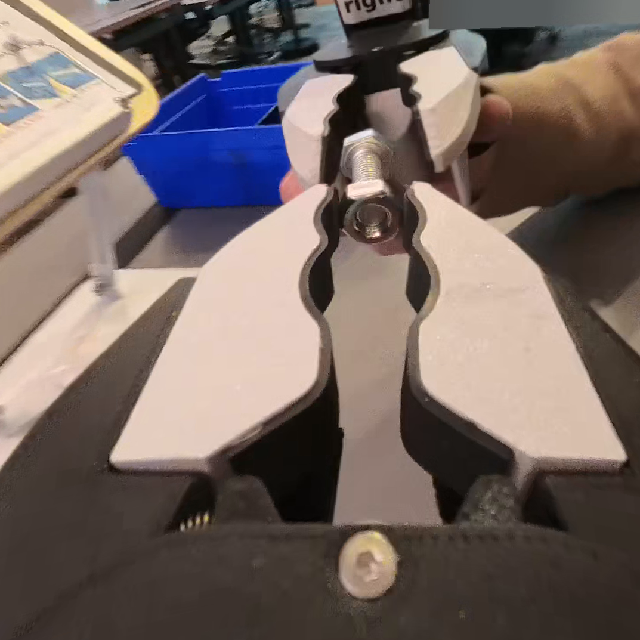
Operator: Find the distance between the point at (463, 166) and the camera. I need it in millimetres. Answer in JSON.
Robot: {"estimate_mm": 176}
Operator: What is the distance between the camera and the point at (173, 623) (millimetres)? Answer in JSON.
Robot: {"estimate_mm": 53}
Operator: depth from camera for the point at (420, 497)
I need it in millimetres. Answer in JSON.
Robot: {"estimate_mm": 281}
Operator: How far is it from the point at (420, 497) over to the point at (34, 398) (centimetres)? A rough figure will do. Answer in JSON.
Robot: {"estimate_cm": 30}
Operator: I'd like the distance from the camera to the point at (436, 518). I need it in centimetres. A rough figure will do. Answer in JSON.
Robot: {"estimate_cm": 27}
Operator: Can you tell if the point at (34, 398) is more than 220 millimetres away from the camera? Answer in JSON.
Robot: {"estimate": true}
